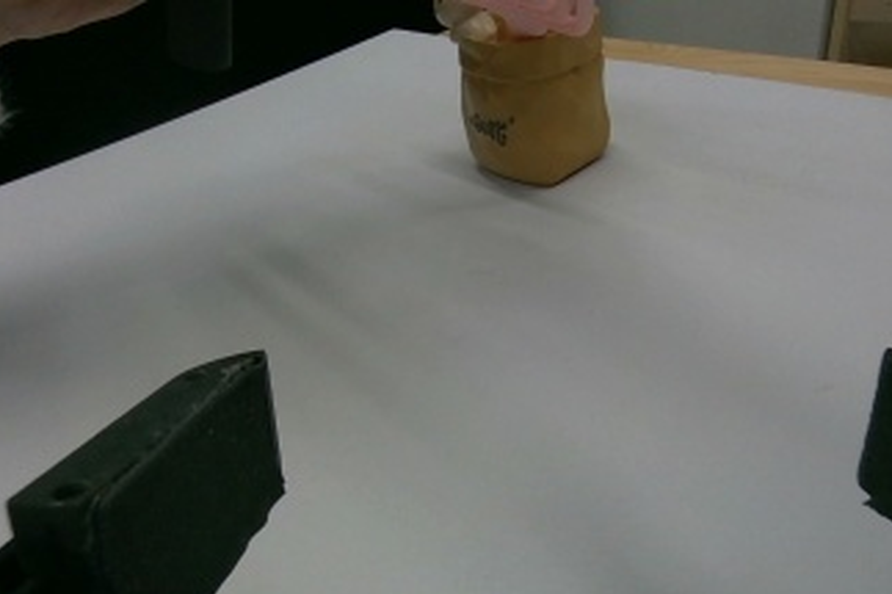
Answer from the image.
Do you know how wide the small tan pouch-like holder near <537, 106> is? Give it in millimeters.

approx. 78 mm

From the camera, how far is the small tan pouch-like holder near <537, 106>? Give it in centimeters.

approx. 30.1 cm

